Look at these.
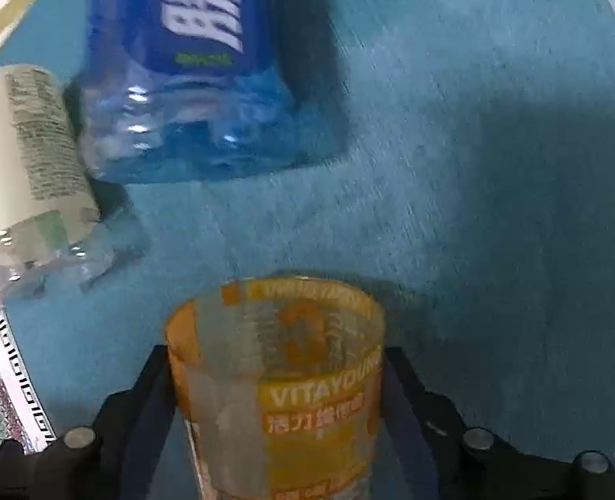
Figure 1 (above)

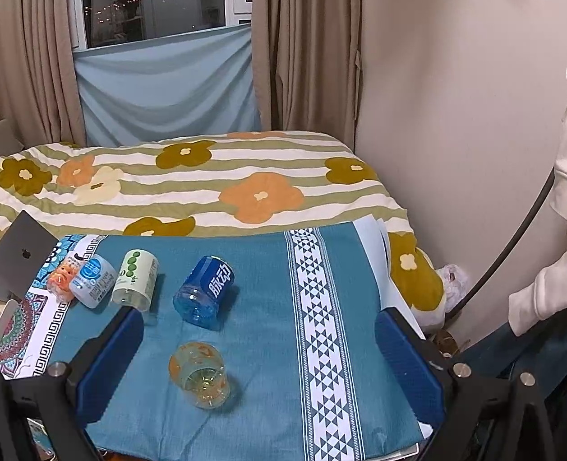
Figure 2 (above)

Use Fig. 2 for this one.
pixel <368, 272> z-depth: 18.3 inches.
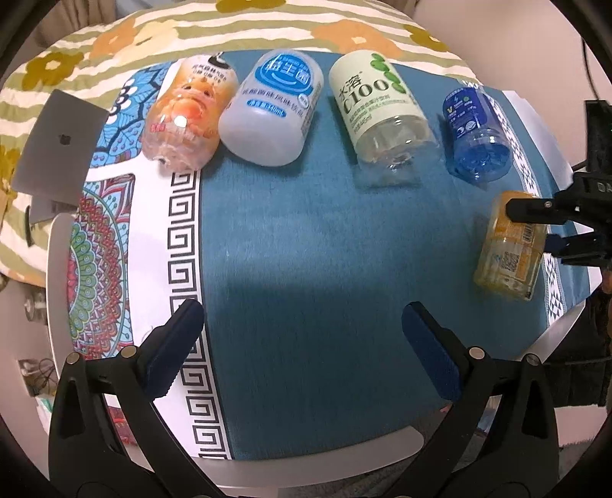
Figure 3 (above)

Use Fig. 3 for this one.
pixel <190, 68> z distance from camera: 5.0 inches.
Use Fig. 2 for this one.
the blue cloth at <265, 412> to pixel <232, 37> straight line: 63.6 inches.
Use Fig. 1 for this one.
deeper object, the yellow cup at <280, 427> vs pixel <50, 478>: The yellow cup at <280, 427>.
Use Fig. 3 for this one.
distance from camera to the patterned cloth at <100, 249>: 5.5 inches.
